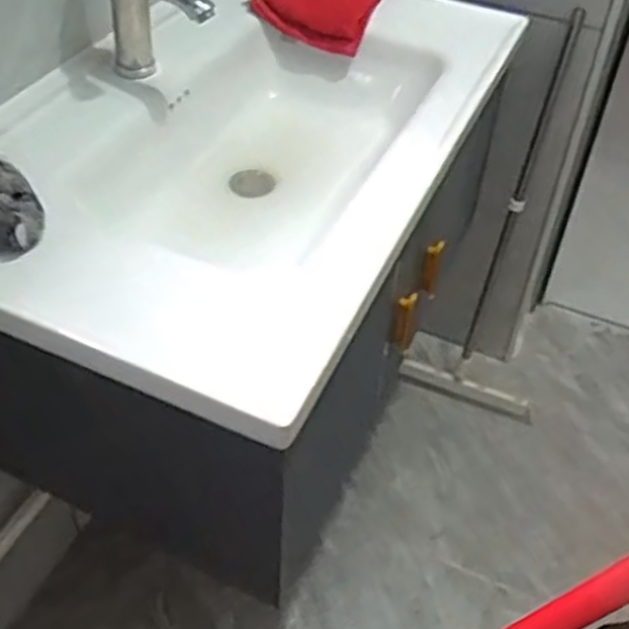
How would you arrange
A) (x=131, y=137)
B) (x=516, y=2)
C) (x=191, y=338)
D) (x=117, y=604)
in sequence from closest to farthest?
(x=191, y=338)
(x=131, y=137)
(x=516, y=2)
(x=117, y=604)

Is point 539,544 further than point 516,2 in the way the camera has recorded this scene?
Yes

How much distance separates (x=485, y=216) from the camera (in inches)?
51.83

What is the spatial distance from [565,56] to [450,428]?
2.427 feet

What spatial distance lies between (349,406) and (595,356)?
0.908 metres

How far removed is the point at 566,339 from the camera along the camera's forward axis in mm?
1734

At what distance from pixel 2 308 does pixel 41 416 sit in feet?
0.589

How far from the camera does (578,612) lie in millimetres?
494

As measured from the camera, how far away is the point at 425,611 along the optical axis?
1.351 meters

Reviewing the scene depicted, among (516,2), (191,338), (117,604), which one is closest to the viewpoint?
(191,338)

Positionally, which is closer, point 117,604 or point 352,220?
point 352,220

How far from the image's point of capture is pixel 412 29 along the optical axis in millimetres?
1072

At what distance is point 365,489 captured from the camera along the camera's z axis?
1.500m

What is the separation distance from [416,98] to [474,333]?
0.636 metres

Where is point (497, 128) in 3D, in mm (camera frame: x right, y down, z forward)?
(288, -293, 1198)

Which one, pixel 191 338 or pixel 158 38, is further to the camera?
pixel 158 38

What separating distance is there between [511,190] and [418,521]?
615 mm

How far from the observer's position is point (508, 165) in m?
1.261

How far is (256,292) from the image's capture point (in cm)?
84.0

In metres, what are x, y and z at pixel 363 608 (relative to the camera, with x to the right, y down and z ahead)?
(0.082, 0.476, 1.339)

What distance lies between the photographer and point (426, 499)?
1.477 metres

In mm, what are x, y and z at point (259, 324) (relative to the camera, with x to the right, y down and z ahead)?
(-59, 9, 857)

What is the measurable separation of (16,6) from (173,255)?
0.326m
